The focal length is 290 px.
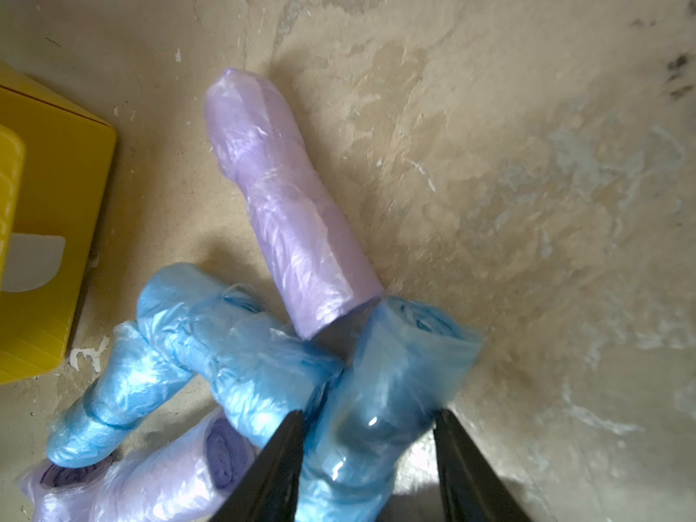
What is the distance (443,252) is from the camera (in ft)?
0.384

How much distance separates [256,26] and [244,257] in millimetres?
117

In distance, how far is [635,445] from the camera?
89mm

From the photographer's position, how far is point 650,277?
0.088 meters

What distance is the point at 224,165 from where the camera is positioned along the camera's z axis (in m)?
0.130

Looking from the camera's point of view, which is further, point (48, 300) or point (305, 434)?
point (48, 300)

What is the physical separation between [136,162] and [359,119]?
0.555 feet

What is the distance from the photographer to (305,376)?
11.2cm

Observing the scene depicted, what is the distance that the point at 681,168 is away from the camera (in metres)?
0.084

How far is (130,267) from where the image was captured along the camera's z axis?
0.706 feet

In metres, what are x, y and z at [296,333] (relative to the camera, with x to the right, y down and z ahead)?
(-0.022, 0.029, 0.129)

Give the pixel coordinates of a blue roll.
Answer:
(385,388)

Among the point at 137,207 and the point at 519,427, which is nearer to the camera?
the point at 519,427

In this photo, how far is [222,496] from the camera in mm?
141

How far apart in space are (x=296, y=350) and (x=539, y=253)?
98 mm

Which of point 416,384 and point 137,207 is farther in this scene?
point 137,207

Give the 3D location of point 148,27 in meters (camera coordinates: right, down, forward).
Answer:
(-0.133, -0.146, 0.205)

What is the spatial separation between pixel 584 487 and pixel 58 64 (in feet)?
1.407
